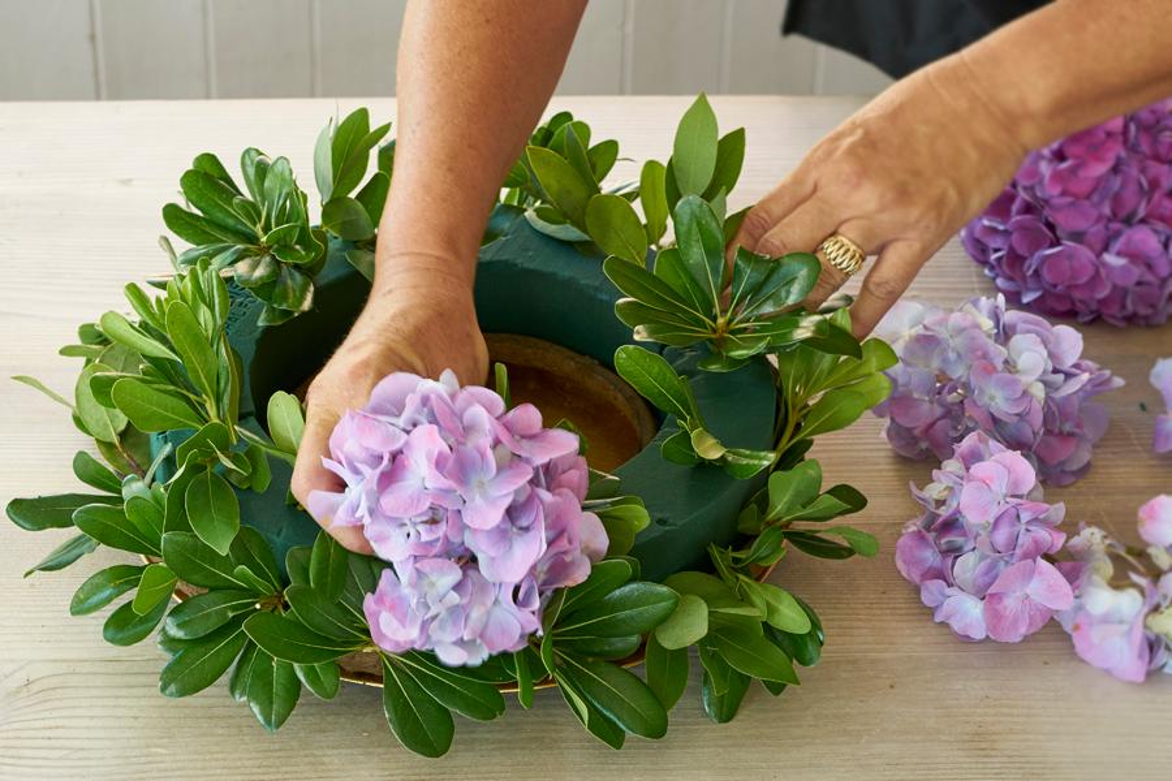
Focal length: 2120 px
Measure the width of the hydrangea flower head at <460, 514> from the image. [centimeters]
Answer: 14.0 cm.
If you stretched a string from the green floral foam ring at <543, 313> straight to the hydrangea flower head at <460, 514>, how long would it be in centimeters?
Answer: 30.9 cm.
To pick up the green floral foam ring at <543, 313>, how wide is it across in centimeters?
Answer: 31.0 cm.
